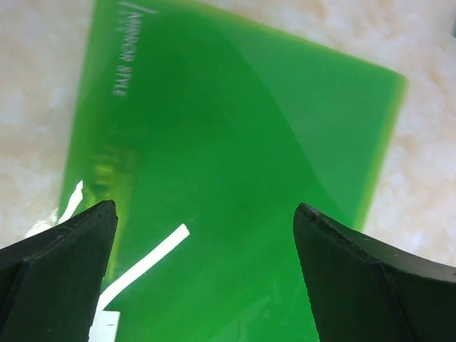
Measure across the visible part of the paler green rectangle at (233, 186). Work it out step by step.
Physical span ≈ 24.6 cm
Edge pixels: (69, 154), (365, 213)
Apparent span = √((365 − 69)² + (213 − 154)²) = 302 px
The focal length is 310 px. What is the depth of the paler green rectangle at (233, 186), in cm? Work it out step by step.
Depth = focal length × physical span ÷ apparent span = 310 × 24.6 ÷ 302 = 25.3 cm
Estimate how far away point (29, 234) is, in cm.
21.7
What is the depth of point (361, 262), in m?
0.083
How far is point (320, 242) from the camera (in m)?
0.113
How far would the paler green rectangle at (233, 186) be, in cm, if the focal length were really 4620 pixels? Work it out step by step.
Depth = focal length × physical span ÷ apparent span = 4620 × 24.6 ÷ 302 = 376.3 cm
